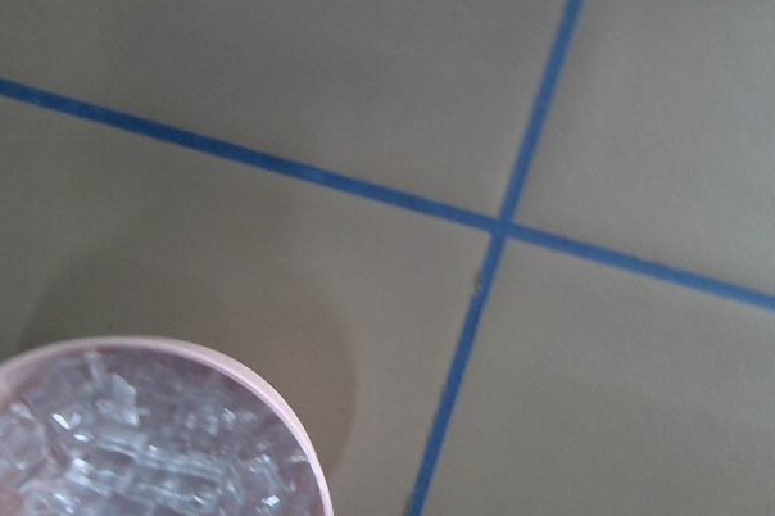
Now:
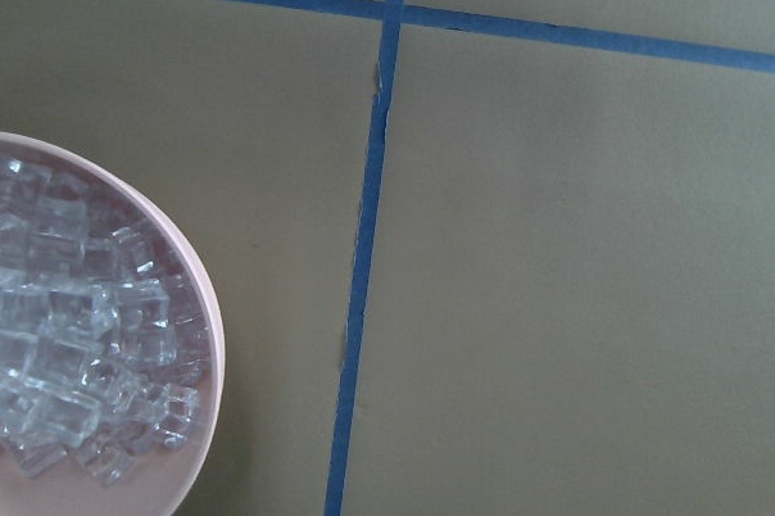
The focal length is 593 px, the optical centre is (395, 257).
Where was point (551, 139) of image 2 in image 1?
[619, 355]
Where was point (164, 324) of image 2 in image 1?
[275, 499]
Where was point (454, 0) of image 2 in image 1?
[556, 226]
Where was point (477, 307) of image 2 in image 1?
[532, 491]
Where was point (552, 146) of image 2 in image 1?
[619, 362]
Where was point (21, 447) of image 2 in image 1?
out of view
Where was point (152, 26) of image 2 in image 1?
[285, 207]
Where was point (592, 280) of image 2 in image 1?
[634, 480]
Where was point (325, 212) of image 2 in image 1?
[411, 391]
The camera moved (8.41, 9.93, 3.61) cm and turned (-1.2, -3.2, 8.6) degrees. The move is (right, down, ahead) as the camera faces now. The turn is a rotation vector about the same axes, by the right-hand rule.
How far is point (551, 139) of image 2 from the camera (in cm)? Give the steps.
In image 1: (619, 355)
Lens distortion: small
Without the rotation = (619, 355) rotated by (1.2, 3.2, -8.6) degrees = (669, 307)
Parallax in y = 307 - 139 = 168 px
Pixels from centre = 307 - 257 = 50 px
Depth = (focal length * move down - pixels from centre * move ahead) / parallax = (593 * 9.93 - 50 * 3.61) / 168 = (5888.49 - 180.5) / 168 = 5707.99 / 168 = 34.0 cm
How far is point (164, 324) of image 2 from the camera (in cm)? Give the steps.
In image 1: (275, 499)
Lens distortion: small
Without the rotation = (275, 499) rotated by (1.2, 3.2, -8.6) degrees = (346, 495)
Parallax in x = 346 - 164 = 182 px
Pixels from centre = 346 - 395 = -49 px
Depth = (focal length * move right - pixels from centre * move ahead) / parallax = (593 * 8.41 - (-49) * 3.61) / 182 = (4987.13 - (-176.89)) / 182 = 5164.02 / 182 = 28.4 cm
